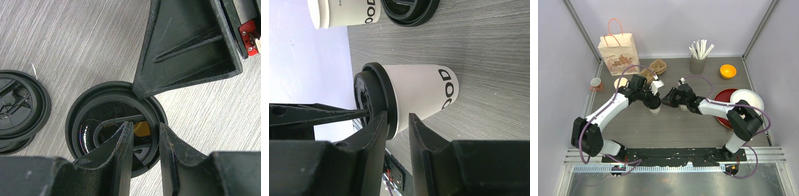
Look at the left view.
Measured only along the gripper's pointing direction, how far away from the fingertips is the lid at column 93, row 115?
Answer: To be level with the lid at column 93, row 115, the gripper must still advance 0.009 metres.
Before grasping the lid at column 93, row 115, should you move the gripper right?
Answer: nope
